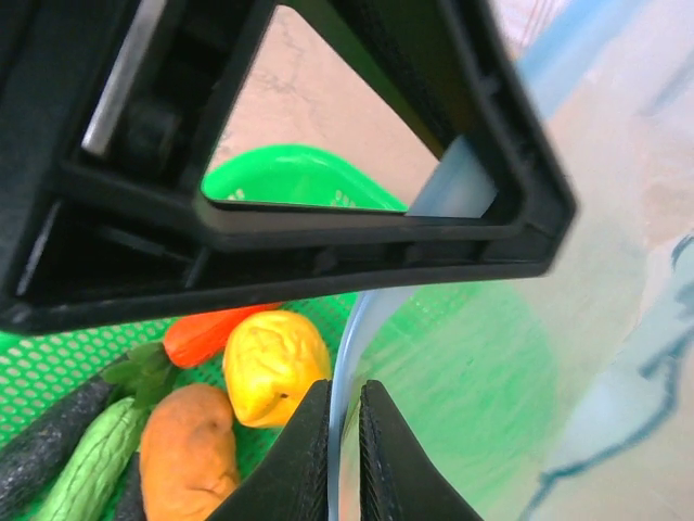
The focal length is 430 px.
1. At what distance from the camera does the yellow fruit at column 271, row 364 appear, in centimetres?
roughly 25.9cm
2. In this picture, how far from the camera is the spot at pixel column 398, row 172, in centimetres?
roughly 43.2cm
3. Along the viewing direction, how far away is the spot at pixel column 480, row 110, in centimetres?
roughly 6.2cm
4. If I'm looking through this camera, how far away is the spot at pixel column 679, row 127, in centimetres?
roughly 46.1cm
